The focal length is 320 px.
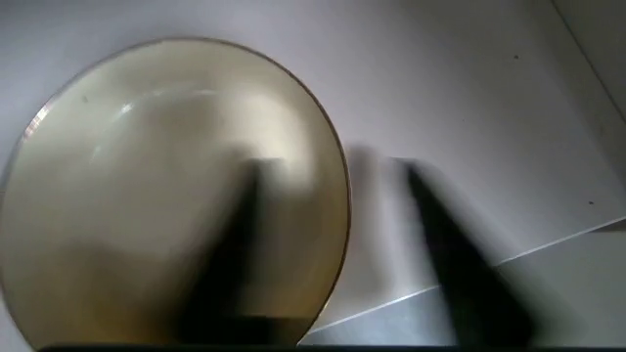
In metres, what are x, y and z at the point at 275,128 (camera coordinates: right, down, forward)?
(-0.017, -0.022, 0.148)

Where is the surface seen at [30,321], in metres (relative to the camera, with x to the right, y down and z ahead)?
(-0.112, 0.058, 0.127)

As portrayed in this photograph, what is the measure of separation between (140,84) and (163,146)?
0.100ft

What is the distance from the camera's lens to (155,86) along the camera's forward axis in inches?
5.96

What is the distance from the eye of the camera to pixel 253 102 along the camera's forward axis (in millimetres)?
147

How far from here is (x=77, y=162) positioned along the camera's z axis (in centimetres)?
15.1

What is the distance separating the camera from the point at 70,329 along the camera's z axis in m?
0.13

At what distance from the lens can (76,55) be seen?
0.17m

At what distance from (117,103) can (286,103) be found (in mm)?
82

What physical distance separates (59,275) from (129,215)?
3.7 centimetres

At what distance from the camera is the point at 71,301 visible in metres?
0.14

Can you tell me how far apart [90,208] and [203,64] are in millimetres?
88

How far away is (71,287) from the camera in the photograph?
140 millimetres

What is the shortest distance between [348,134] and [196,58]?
0.08m

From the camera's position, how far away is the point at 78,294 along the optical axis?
140 millimetres

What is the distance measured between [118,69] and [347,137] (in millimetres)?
108

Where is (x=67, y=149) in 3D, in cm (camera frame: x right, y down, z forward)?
(-11.5, -1.3, 14.9)

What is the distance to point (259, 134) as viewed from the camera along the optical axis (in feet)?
0.49
